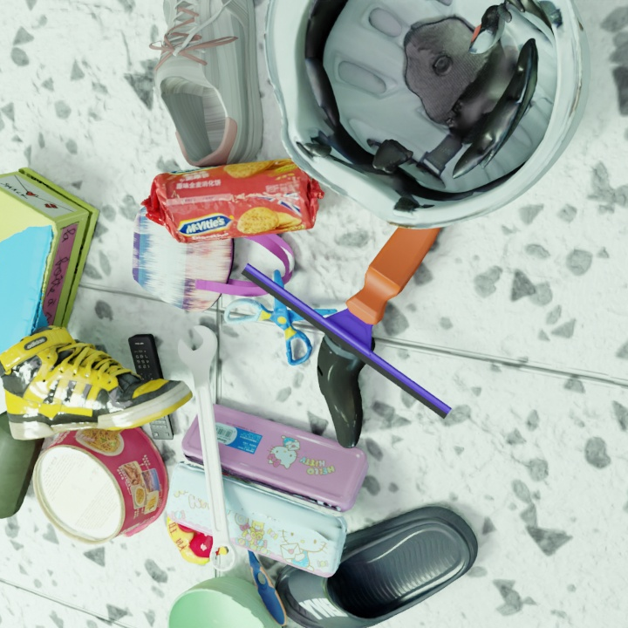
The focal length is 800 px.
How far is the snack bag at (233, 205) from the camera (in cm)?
79.7
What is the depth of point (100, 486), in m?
0.986
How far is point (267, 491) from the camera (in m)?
0.868
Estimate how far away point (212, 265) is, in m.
0.831
